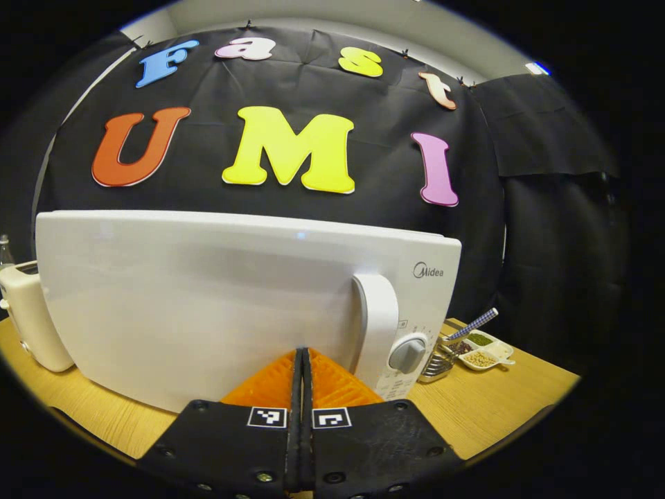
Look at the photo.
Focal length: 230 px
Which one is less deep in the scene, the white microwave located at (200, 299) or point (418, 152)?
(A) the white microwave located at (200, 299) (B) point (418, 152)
A
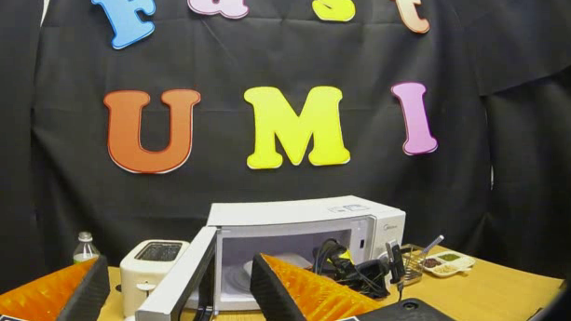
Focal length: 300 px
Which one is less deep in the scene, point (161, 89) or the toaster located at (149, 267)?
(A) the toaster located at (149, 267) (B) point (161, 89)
A
